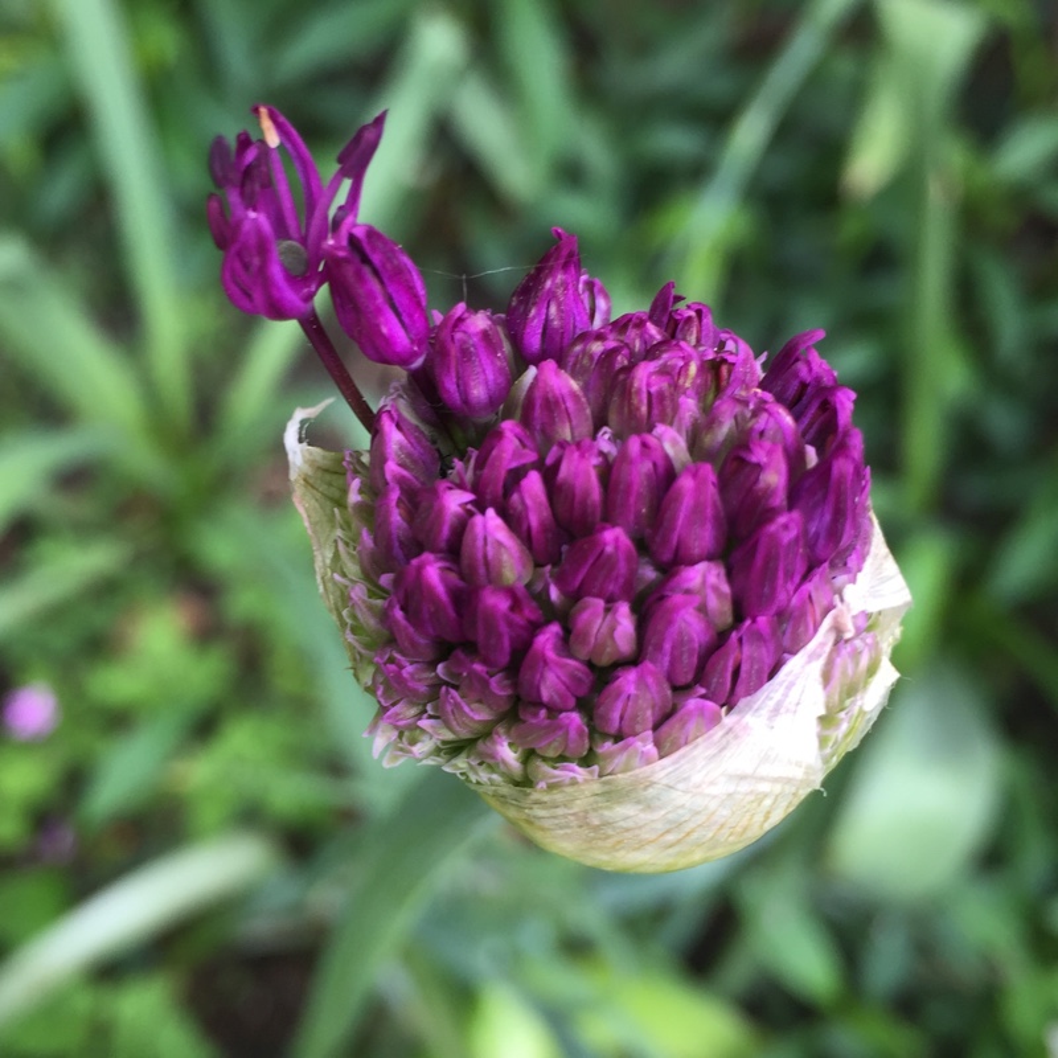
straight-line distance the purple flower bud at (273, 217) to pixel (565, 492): 2.7 centimeters
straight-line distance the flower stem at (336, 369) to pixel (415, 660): 2.0 centimeters
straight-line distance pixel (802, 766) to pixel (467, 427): 3.1 centimeters
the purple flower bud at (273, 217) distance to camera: 9.5 centimeters
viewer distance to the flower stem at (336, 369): 9.7 centimeters
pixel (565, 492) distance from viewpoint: 8.9 centimeters
